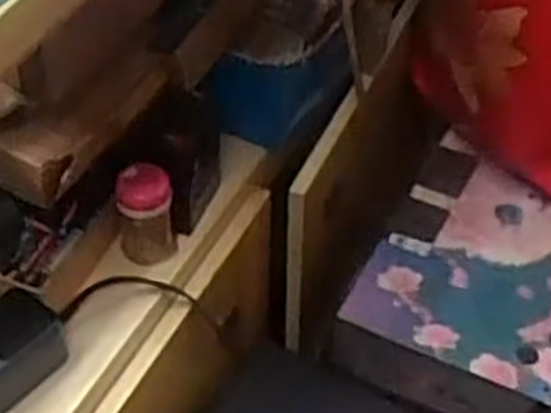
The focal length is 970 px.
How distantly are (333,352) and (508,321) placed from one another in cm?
16.4

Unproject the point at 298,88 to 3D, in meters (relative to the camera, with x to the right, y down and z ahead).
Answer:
(0.021, -0.116, 0.970)

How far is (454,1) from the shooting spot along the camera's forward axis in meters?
0.959

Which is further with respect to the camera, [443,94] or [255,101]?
[443,94]

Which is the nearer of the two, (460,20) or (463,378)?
(463,378)

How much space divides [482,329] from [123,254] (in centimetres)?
33.6

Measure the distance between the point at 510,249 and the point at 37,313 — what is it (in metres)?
0.489

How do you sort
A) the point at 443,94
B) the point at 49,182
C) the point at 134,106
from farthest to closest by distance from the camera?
the point at 443,94, the point at 134,106, the point at 49,182

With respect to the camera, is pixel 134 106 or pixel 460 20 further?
pixel 460 20

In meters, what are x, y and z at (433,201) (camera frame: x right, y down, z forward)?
(0.162, -0.005, 1.049)

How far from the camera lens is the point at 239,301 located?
0.944m

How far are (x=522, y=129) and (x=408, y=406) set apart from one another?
32.3 centimetres

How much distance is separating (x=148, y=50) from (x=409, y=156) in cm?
37.0

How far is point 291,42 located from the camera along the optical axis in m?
0.951

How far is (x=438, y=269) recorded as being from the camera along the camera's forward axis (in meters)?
0.980

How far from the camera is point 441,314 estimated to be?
3.067ft

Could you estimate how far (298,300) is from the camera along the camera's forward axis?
1.048m

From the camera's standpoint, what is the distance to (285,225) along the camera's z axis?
1004 millimetres

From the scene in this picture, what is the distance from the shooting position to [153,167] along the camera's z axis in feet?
2.608

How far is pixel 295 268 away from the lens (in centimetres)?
103.1

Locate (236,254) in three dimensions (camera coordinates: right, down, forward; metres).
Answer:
(-0.036, 0.044, 0.904)

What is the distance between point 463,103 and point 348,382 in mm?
354

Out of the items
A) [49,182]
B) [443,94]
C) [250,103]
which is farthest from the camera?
[443,94]
